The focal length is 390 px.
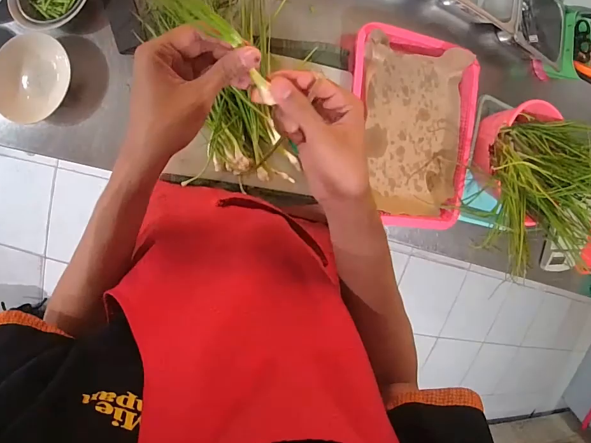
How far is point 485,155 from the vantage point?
68.2cm

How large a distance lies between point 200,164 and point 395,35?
402mm

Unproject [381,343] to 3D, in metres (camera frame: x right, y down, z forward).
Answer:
(0.096, 0.130, 0.405)

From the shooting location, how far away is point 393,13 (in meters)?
0.674

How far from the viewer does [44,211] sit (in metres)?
1.400

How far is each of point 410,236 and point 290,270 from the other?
1.548 ft

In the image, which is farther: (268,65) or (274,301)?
(268,65)

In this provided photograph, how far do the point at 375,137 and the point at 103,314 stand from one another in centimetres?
54.6

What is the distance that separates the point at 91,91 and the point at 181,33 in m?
0.410

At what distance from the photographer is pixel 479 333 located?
2.152 metres

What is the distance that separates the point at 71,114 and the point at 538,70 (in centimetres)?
99.7

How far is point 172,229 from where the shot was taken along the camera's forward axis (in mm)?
388

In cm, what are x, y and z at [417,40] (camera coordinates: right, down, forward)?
(22.6, -31.6, 61.9)

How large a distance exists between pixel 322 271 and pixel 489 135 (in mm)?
484

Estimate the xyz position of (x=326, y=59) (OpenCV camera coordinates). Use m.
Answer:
(0.062, -0.282, 0.645)

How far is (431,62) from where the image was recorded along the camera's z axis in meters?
0.687

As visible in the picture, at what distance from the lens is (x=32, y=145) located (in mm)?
564

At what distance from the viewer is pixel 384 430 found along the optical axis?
271 mm

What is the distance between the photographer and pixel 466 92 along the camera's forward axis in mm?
680
